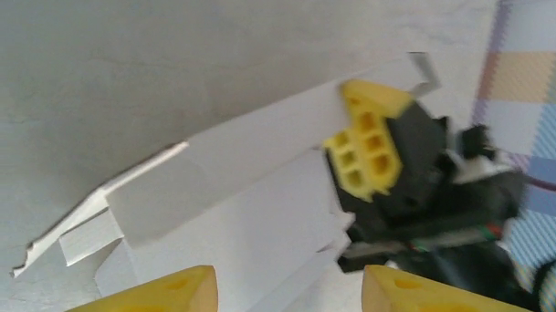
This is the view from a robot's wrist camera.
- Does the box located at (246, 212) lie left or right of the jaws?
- Left.
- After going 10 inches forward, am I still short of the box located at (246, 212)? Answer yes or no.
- No.
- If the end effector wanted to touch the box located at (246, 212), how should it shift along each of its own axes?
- Left by 1.5 inches, down by 5.1 inches and forward by 8.3 inches.
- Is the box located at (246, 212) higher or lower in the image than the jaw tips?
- Higher.
